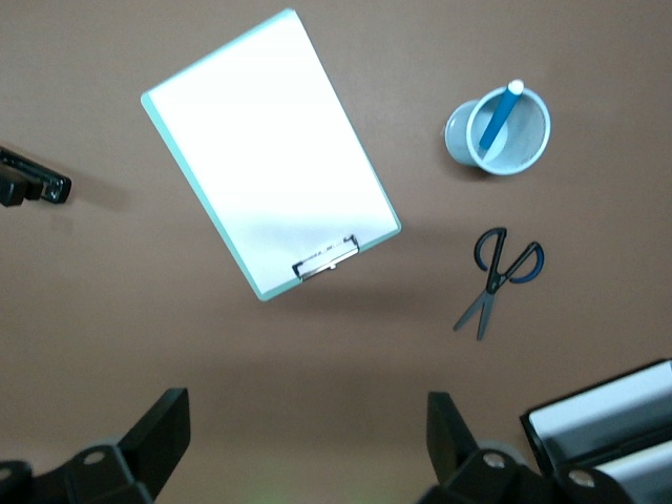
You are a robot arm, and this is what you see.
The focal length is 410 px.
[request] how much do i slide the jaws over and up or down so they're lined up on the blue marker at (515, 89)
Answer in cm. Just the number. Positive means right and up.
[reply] 19, 19
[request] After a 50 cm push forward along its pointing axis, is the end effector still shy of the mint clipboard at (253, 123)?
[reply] No.
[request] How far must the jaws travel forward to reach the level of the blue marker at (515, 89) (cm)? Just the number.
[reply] 26
